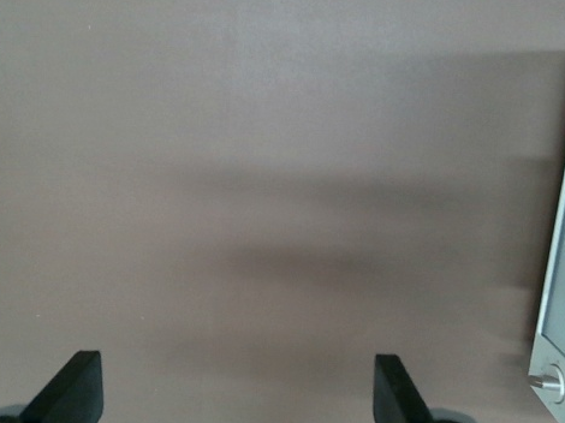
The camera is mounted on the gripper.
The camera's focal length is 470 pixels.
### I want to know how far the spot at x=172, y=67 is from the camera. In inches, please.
Depth: 19.4 in.

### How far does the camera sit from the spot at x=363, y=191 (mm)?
Close to 512 mm.

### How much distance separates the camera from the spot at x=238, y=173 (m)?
Roughly 0.515 m from the viewpoint.

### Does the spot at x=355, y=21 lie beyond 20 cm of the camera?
yep

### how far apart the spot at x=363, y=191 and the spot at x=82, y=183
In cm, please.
Straight line: 31.9 cm.

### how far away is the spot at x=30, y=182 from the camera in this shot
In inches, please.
Approximately 20.8 in.

